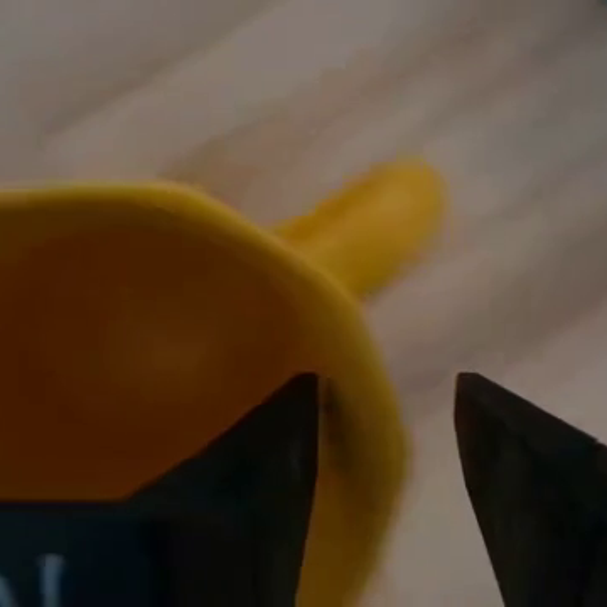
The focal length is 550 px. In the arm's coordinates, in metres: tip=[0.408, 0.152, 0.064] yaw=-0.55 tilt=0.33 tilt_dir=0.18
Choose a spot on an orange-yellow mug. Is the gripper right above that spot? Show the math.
Orange-yellow mug: at (66, 322)
Going straight down, the gripper lands at: (323, 339)
Error right in the image ≈ -0.075 m
Error up in the image ≈ 0.011 m
Image right, in the arm's axes = (cos(yaw), sin(yaw)) = (cos(-0.55), sin(-0.55)) = (0.853, -0.523)
Image up, in the arm's axes = (-sin(yaw), cos(yaw)) = (0.523, 0.853)
Move = error right · image right + error up · image up = -0.075 · (0.853, -0.523) + 0.011 · (0.523, 0.853) = (-0.058, 0.049) m
Goal = tip + move = (0.408, 0.152) + (-0.058, 0.049) = (0.350, 0.201) m
Length of the move = √((-0.058)² + 0.049²) = 0.076 m
Lined up (within 0.02 m)? 0.076 ≥ 0.02, so no
